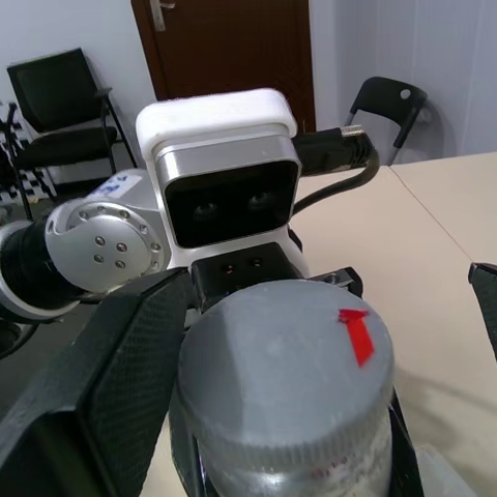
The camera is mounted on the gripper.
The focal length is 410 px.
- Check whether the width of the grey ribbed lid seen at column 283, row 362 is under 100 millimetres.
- Yes.
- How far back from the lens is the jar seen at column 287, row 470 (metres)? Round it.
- Approx. 0.07 metres.
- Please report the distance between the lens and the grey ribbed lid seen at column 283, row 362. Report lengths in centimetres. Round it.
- Approx. 8 centimetres.
